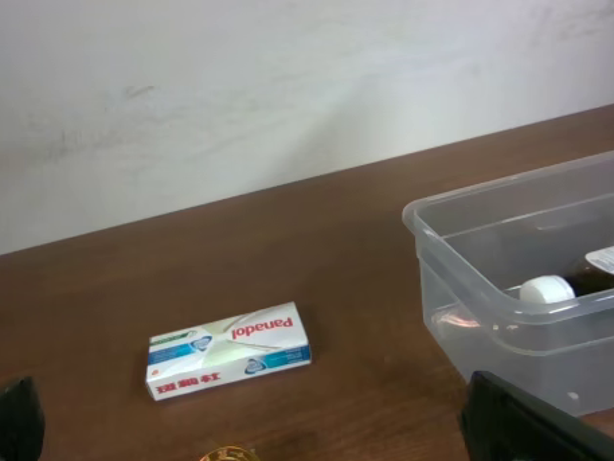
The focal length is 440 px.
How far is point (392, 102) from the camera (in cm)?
61.0
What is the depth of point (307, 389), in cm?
31.2
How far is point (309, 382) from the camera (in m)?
0.317
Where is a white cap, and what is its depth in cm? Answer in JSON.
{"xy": [546, 289], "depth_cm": 28.5}
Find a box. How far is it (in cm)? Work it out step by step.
Location: (238, 348)
Endpoints: (148, 370), (304, 332)
Size in pixels = √((304 − 148)² + (370 − 332)²) = 161 px
Physical size ≈ 12.1 cm
Depth = focal length × physical size ÷ size in pixels = 440 × 12.1 ÷ 161 = 33.1 cm
